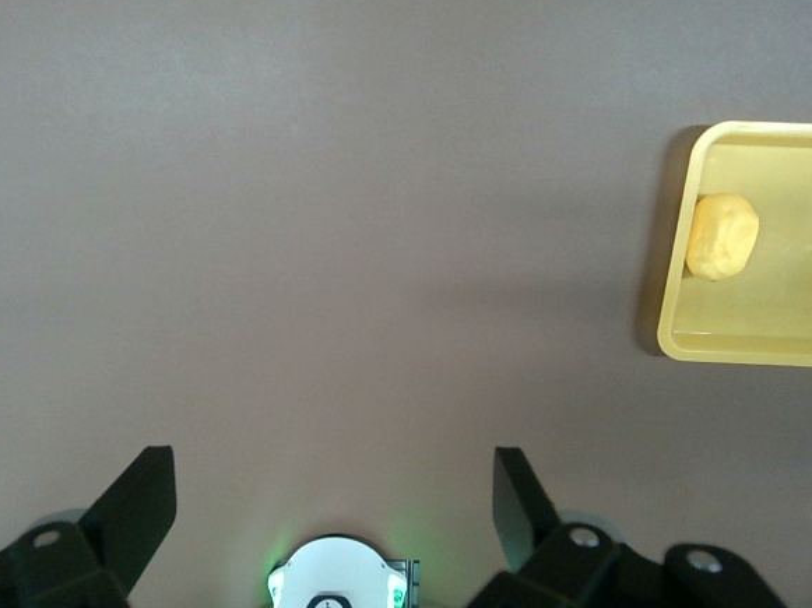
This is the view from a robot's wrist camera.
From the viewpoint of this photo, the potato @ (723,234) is 56 centimeters away.
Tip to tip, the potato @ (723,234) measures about 9 centimeters.
